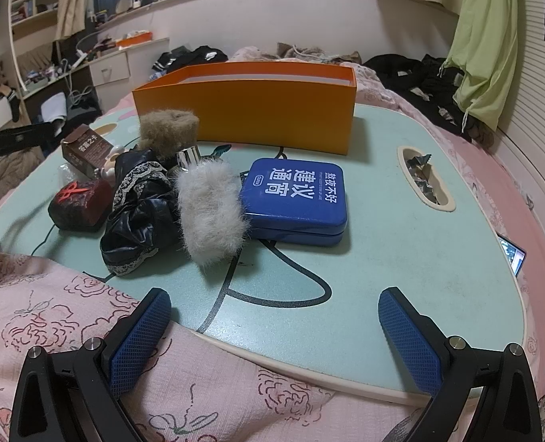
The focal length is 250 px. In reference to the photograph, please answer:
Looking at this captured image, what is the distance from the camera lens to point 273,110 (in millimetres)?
202

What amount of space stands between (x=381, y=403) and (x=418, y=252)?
95 millimetres

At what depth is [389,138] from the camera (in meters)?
0.251

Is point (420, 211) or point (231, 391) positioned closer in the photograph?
point (231, 391)

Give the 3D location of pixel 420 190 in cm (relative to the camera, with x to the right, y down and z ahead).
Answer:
(12.5, -2.6, 18.1)

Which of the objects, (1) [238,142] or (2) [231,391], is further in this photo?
(1) [238,142]

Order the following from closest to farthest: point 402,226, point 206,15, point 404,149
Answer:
point 402,226 → point 404,149 → point 206,15

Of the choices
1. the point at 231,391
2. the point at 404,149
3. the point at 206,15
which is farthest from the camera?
the point at 206,15

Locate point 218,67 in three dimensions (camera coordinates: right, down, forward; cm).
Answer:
(-7.6, -21.7, 29.2)

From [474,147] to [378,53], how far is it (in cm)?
74.3

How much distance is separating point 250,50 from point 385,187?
130.7 cm

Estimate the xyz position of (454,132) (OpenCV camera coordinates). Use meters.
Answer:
(0.751, -0.365, 0.761)

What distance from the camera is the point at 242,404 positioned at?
0.072m

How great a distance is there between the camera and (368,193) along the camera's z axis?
0.178m

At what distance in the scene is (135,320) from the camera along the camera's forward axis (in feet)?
0.254

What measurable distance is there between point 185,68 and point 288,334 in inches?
14.20

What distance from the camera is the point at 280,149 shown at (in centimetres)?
22.6

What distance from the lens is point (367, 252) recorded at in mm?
139

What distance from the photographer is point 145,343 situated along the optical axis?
0.077 m

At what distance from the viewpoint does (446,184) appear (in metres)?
0.188

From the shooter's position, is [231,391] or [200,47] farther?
[200,47]

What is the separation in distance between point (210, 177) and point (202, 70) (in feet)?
0.905

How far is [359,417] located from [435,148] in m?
0.286
